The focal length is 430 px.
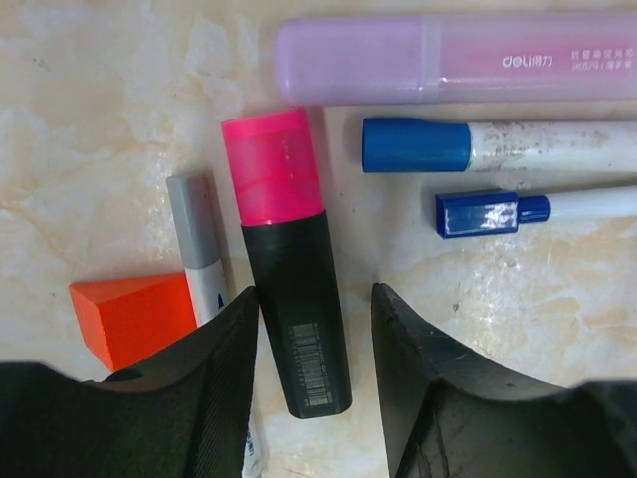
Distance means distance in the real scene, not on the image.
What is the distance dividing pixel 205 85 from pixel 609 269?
0.487 feet

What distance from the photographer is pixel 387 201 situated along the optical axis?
14.3 cm

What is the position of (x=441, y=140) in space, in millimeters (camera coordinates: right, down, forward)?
(36, -28, 124)

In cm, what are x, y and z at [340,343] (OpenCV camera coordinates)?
(0.7, 3.4, 14.3)

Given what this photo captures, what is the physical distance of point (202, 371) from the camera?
0.08 metres

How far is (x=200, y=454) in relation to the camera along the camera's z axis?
0.216 feet

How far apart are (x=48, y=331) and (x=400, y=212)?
0.14 m

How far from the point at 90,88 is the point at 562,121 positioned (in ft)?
0.48

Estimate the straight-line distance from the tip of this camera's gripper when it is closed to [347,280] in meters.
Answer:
0.01

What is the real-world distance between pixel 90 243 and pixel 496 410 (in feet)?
0.48

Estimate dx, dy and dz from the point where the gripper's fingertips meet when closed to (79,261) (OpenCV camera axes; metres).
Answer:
(-0.086, -0.011, 0.004)

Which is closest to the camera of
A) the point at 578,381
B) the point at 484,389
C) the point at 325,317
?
the point at 484,389

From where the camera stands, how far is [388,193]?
0.14 m

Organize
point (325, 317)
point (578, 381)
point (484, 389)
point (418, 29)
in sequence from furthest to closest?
1. point (578, 381)
2. point (325, 317)
3. point (418, 29)
4. point (484, 389)

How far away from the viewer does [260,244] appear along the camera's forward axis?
13.0 cm

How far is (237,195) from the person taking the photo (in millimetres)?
132

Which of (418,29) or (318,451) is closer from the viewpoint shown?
(418,29)

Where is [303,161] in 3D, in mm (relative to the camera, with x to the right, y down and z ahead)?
(-5, -23, 126)

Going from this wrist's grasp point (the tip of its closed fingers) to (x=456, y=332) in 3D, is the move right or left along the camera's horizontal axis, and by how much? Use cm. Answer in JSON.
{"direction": "right", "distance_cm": 5.0}

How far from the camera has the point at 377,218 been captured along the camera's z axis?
0.14 m

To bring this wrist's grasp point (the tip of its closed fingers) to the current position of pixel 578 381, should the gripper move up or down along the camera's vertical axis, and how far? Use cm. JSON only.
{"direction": "down", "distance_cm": 3.3}

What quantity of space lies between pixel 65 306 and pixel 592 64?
18.9cm

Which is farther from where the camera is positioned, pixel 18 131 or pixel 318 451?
pixel 318 451

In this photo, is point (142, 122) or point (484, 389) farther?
point (142, 122)

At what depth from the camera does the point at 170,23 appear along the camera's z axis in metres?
0.13

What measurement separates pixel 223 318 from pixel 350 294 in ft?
0.18

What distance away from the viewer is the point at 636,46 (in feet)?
0.38
